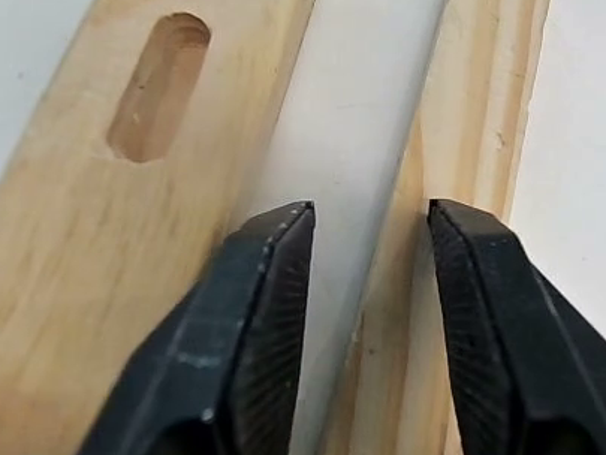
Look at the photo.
Depth estimate for the surface at [223, 62], please.
Options: 3.9 inches | 1.8 inches | 0.8 inches
-> 3.9 inches
How far off is the surface at [413, 81] from whoever took this picture?
Options: 4.6 inches | 3.1 inches
-> 4.6 inches
What's the distance to the surface at [442, 120] from the camera position?
Options: 8.4 inches | 5.9 inches | 4.1 inches
-> 4.1 inches
What depth would a depth sensor at the camera report for the surface at [259, 74]?
Options: 2.5 inches | 1.6 inches | 6.0 inches | 3.8 inches
-> 3.8 inches
How far is the surface at [190, 160] from where the picture was taken?
Options: 1.9 inches | 7.0 inches | 3.7 inches | 1.0 inches
-> 3.7 inches
distance camera the surface at [261, 180]
Options: 1.0 inches | 4.5 inches | 9.6 inches | 2.1 inches
-> 4.5 inches
Determine the distance from the surface at [259, 74] to the surface at [413, 81].
Options: 1.7 inches | 2.7 inches
-> 1.7 inches
Can you tell how far the surface at [392, 243] is from the camera?
Options: 4.0 inches | 8.1 inches
-> 4.0 inches
